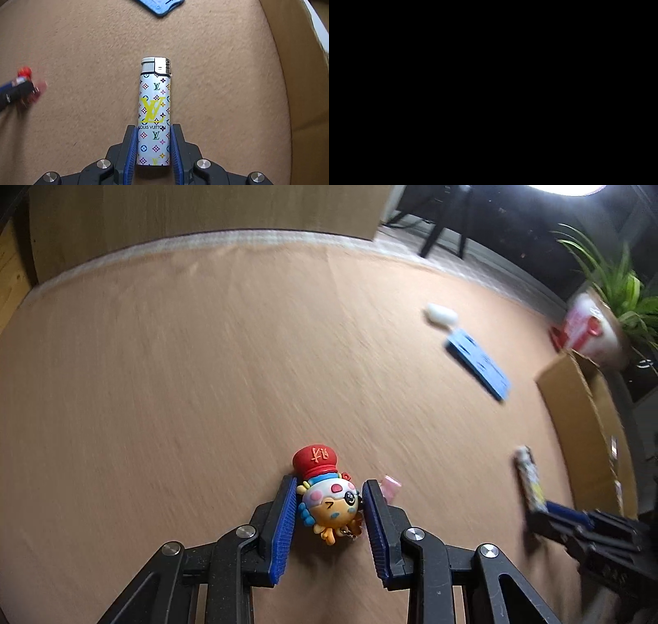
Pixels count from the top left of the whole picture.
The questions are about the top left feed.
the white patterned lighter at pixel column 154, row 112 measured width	2.2 cm
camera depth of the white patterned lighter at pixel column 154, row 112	12.0 cm
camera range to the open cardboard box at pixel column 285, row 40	10.4 cm
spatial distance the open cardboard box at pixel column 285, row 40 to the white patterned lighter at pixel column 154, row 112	11.2 cm
